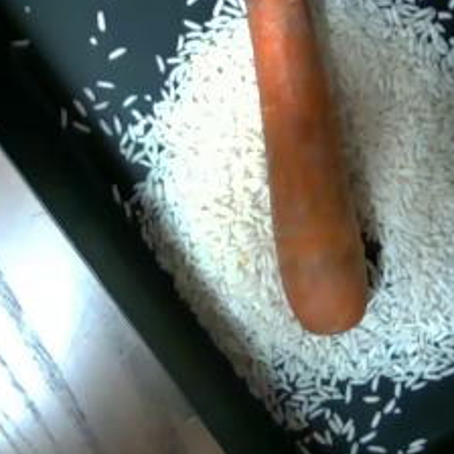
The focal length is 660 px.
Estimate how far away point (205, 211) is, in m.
0.23
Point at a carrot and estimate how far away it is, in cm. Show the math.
Position in the image: (315, 221)
Edges: (263, 130), (337, 119)
Size in pixels = √((337 - 263)² + (130 - 119)²) = 75 px
True size ≈ 2.4 cm
Distance from the camera = focal length × true size / size in pixels = 660 × 2.4 / 75 = 21.1 cm
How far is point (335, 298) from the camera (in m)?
0.21
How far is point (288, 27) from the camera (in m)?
0.20
